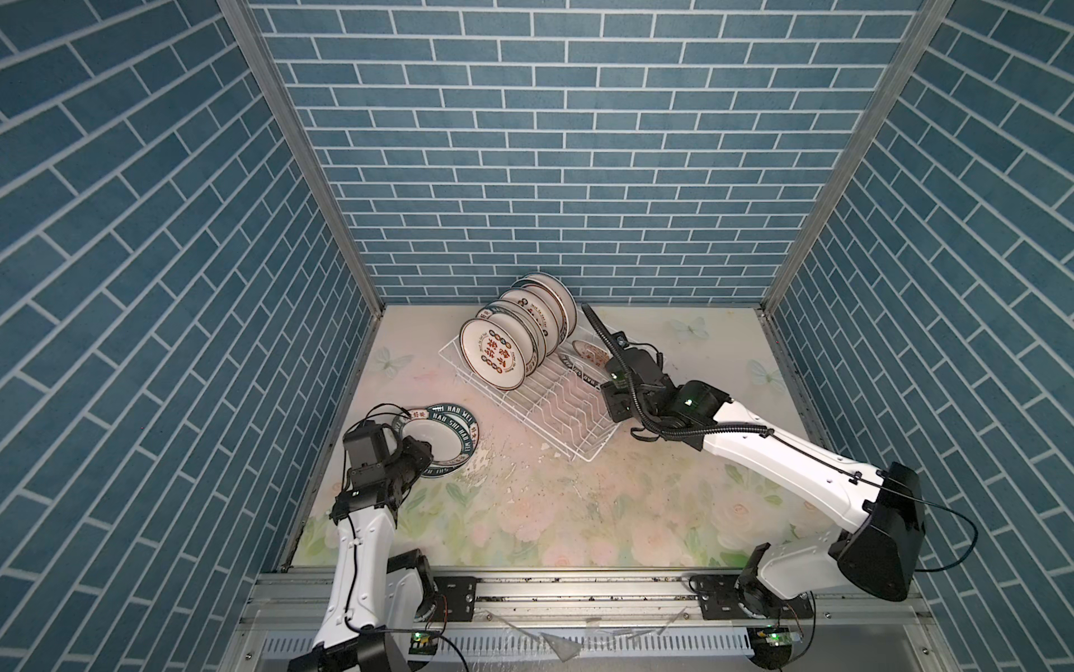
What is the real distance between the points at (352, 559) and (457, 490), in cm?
39.4
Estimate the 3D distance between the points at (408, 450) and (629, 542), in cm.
46.8
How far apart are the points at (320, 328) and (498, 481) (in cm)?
55.6
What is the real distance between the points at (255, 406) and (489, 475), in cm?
46.8
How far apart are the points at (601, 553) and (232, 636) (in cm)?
66.5
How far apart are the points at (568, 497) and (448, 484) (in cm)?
26.1
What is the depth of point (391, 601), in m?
0.569
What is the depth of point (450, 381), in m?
1.057
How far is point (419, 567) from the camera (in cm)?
66.1
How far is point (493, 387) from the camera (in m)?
1.025
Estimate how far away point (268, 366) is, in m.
0.797
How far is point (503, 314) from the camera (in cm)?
97.1
